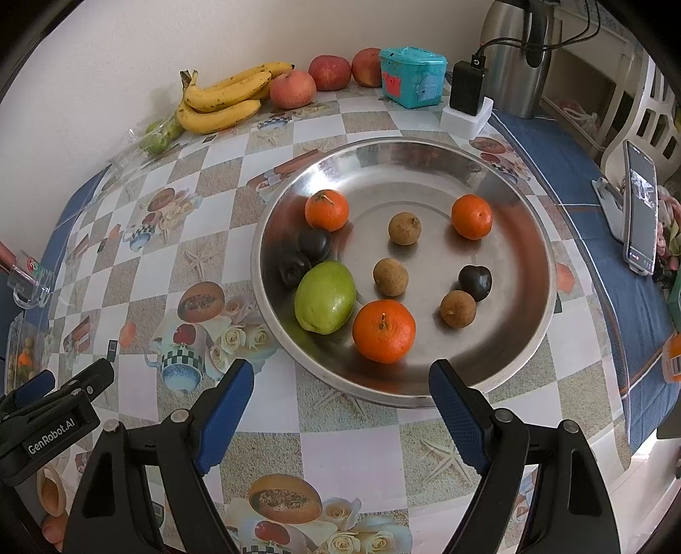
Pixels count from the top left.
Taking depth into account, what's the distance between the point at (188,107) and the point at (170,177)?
6.1 in
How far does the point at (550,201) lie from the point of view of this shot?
8.2 in
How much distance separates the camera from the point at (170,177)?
12.0 in
